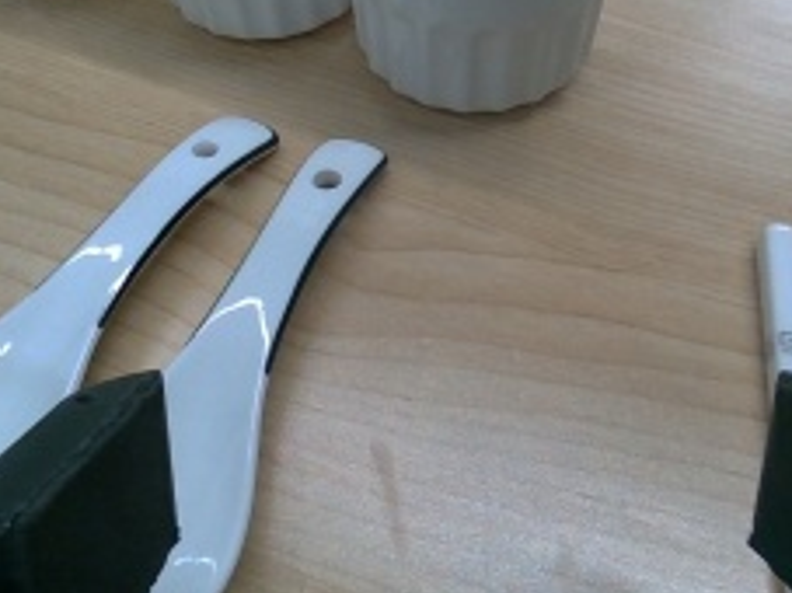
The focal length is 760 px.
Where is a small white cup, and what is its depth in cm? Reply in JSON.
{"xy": [476, 19], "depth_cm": 16.3}
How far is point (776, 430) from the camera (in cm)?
9.1
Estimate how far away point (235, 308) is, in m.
0.15
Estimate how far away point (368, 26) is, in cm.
18.4
